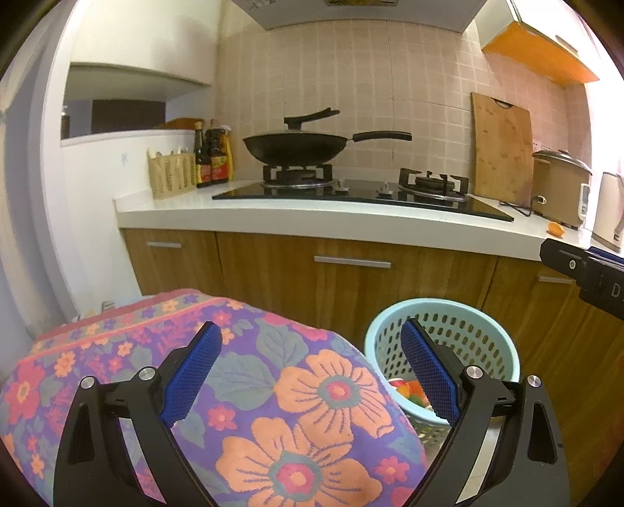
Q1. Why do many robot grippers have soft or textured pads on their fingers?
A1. The pads add friction and some give, so the gripper can hold objects without slipping or damaging them.

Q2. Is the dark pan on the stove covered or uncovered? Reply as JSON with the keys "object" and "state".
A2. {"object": "dark pan", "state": "covered"}

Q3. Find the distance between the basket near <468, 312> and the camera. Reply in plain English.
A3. It's about 38.2 cm away.

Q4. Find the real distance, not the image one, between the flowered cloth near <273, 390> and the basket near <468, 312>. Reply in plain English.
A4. Somewhere around 38.3 cm.

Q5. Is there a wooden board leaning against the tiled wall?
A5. Yes, a wooden board is leaning against the tiles to the right of the stove.

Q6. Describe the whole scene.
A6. This is a kitchen with a white counter, wood-look cabinets and a beige tiled wall. A dark pan sits on a black gas stove, with bottles to its left and a cutting board and a cooker to its right. In front are a purple floral cloth and a pale perforated basket, with the gripper's dark jaws and blue pads at the bottom.

